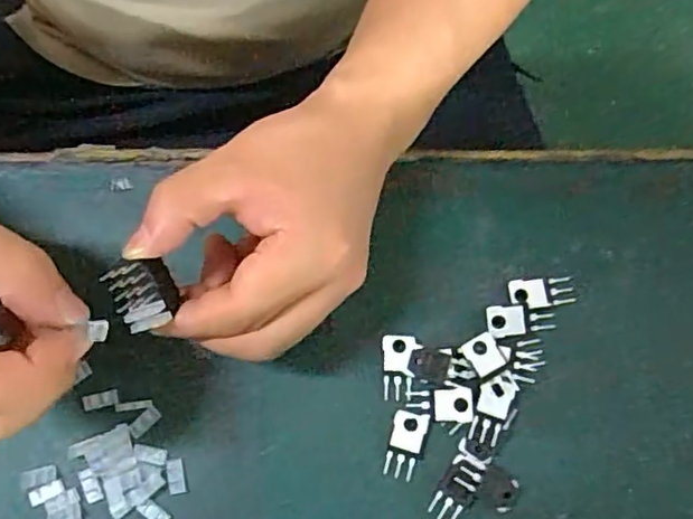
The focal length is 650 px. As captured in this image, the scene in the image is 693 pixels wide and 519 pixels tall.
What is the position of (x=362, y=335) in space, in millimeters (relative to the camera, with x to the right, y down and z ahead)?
(8, 37, 318)

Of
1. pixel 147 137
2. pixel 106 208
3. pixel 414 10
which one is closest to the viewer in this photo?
pixel 414 10

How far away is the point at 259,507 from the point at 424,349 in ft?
0.35

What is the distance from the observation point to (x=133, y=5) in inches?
13.87

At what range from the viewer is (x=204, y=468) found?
1.002 feet

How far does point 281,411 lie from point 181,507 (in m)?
0.06

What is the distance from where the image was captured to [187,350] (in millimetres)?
313

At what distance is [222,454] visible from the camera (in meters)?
0.31

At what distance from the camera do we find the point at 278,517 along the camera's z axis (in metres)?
0.30

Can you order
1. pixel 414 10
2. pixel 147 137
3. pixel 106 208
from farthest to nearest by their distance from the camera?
pixel 147 137 → pixel 106 208 → pixel 414 10

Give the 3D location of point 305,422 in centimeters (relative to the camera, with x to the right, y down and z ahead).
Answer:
(-2.0, 7.9, 31.2)

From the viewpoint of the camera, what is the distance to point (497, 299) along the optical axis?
321 millimetres

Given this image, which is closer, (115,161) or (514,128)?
(115,161)

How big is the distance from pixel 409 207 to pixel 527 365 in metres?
0.10

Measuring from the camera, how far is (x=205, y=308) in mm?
260

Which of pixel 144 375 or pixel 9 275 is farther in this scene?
pixel 144 375

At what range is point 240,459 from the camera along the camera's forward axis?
308mm

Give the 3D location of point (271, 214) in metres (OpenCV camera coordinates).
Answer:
(-0.029, -0.018, 0.253)

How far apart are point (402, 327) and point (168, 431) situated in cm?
12.3

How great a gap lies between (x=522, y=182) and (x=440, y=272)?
6.8 cm

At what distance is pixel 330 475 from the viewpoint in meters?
0.31

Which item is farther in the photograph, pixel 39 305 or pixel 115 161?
pixel 115 161

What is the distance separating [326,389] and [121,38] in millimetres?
251
